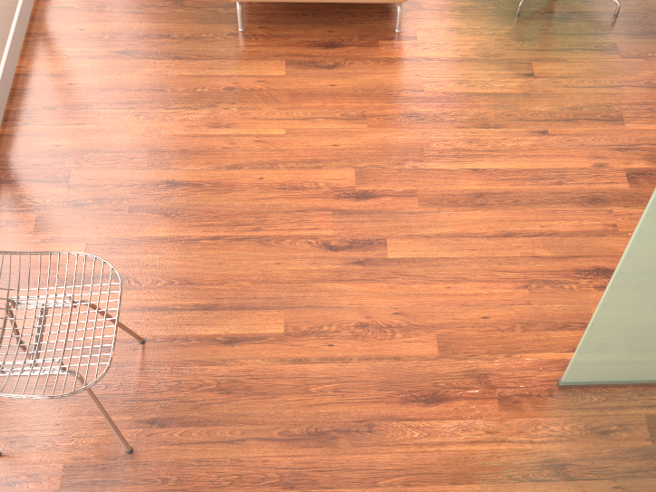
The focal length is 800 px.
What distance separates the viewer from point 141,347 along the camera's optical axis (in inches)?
118

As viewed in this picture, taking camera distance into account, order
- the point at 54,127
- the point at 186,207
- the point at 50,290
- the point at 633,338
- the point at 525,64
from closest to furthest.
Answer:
1. the point at 633,338
2. the point at 50,290
3. the point at 186,207
4. the point at 54,127
5. the point at 525,64

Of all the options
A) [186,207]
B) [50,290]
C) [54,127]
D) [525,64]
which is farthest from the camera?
[525,64]

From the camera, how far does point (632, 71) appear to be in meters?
4.04

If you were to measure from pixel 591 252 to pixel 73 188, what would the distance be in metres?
2.19

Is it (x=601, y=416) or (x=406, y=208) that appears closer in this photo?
(x=601, y=416)

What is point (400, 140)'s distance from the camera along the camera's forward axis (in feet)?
12.2

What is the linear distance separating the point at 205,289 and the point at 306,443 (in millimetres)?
781

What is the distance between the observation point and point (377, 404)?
2.85 metres

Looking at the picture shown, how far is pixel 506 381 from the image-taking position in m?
2.91

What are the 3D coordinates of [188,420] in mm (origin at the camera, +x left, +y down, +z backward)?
(493, 617, -2805)

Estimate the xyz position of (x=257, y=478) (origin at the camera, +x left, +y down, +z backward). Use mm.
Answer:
(242, 790, -2664)

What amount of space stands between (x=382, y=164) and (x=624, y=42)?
1.55 metres

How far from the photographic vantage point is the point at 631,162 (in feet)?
11.9

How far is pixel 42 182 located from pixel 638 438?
2620 millimetres

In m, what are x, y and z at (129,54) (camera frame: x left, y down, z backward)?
(0.95, -0.90, -4.06)

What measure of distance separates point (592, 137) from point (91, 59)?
2392 millimetres

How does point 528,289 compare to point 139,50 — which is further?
point 139,50

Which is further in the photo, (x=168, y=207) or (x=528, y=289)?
(x=168, y=207)

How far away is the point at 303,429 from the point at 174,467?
1.50 ft

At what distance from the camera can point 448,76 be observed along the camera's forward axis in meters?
3.99

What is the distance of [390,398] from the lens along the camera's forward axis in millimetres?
2863

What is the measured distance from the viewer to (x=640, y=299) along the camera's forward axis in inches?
97.2
